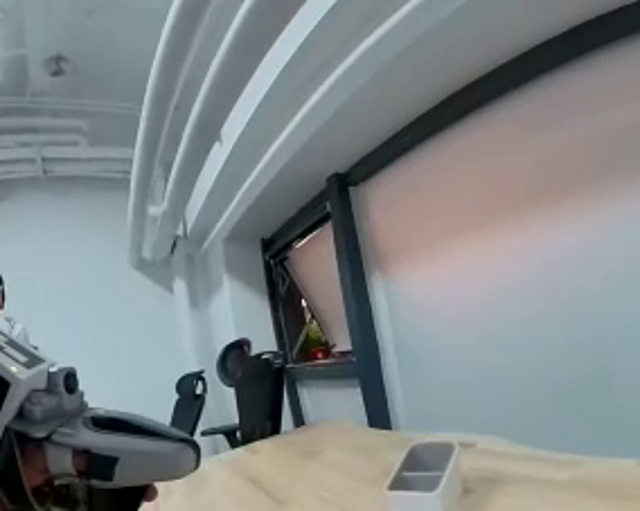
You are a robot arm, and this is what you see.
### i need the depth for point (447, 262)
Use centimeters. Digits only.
119.6

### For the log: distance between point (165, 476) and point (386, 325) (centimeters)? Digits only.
134.7

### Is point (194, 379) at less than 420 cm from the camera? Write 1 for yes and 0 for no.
1

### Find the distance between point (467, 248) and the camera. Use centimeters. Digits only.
111.9

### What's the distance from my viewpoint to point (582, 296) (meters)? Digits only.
0.750

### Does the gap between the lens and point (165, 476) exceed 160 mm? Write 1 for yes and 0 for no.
1

